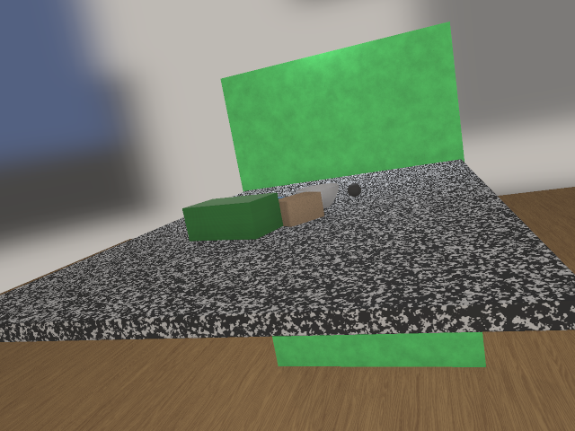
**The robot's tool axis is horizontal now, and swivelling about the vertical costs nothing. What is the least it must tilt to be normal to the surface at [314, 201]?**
Around 0 degrees

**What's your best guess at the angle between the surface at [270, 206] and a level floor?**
Around 90 degrees

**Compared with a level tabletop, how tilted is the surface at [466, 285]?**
Around 0 degrees

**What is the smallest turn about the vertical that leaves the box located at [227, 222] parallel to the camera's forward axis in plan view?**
Around 56 degrees

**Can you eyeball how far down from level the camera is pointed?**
Around 10 degrees

